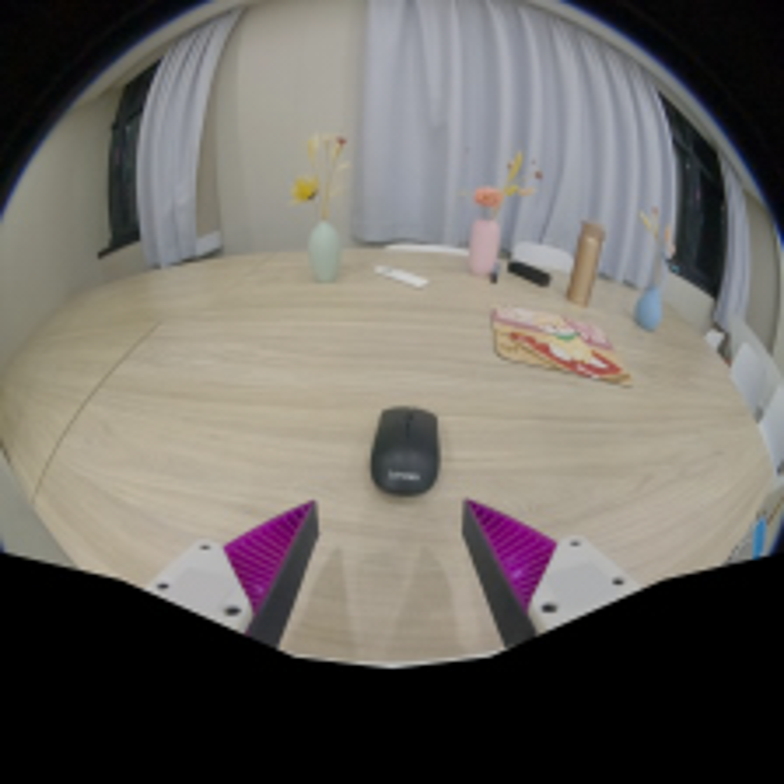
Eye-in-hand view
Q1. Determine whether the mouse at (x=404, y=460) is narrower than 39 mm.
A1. No.

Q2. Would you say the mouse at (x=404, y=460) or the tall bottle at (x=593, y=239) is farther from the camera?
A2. tall bottle

